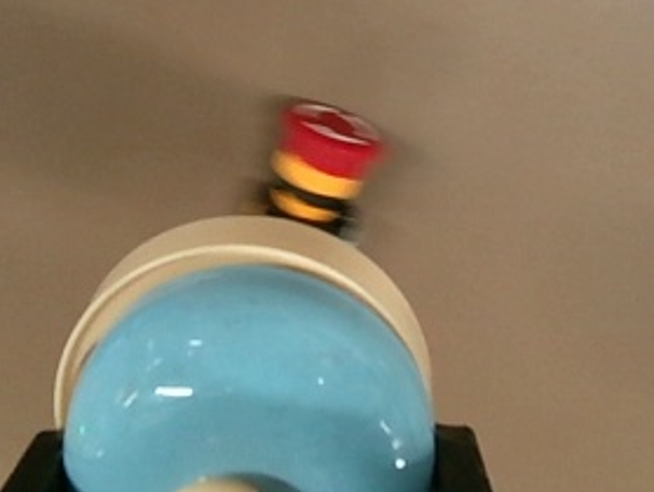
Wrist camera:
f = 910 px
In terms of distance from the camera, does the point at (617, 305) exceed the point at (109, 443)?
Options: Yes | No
Yes
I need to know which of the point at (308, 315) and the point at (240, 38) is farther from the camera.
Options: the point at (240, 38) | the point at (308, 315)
the point at (240, 38)
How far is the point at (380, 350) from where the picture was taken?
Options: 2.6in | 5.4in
5.4in
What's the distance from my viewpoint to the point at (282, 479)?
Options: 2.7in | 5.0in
5.0in
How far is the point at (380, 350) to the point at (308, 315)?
0.5in.
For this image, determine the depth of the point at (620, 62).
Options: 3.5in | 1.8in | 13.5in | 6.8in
13.5in
